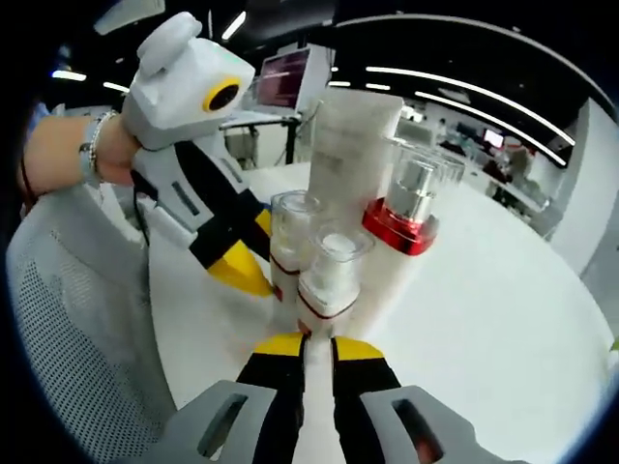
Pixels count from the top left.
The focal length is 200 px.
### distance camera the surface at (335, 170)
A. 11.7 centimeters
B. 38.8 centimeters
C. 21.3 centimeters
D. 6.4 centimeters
A

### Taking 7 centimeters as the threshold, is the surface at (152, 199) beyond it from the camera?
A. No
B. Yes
B

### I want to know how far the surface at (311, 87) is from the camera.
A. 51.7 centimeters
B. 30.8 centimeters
A

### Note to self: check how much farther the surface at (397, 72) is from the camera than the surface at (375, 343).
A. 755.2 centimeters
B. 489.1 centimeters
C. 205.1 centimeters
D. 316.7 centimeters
D

